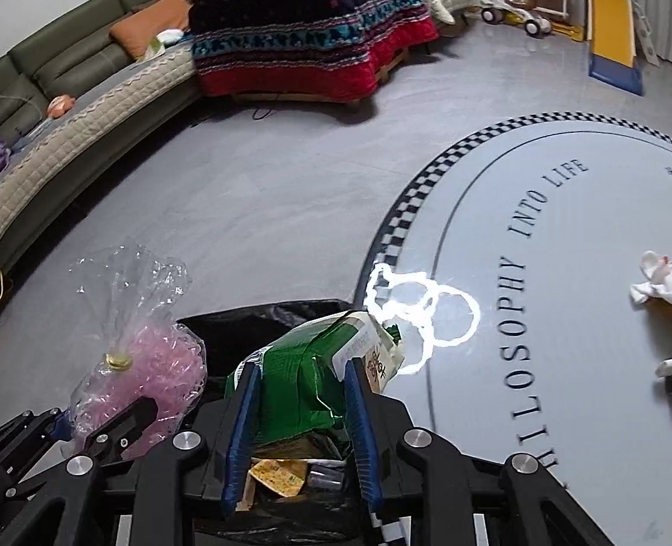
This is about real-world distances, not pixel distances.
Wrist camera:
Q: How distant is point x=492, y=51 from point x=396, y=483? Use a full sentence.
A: The actual distance between point x=396, y=483 and point x=492, y=51 is close to 2.33 m.
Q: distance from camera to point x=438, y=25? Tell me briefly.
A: The camera depth at point x=438, y=25 is 1.54 m.
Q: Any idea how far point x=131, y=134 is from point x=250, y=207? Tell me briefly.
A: The distance of point x=131, y=134 from point x=250, y=207 is about 0.81 m.
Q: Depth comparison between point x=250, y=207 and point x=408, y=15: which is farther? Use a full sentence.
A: Out of point x=250, y=207 and point x=408, y=15, the one further from the camera is point x=408, y=15.
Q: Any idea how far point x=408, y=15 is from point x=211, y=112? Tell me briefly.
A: The Euclidean distance from point x=408, y=15 to point x=211, y=112 measures 1.12 m.
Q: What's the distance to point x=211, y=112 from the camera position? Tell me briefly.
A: From the lens, point x=211, y=112 is about 1.68 m away.
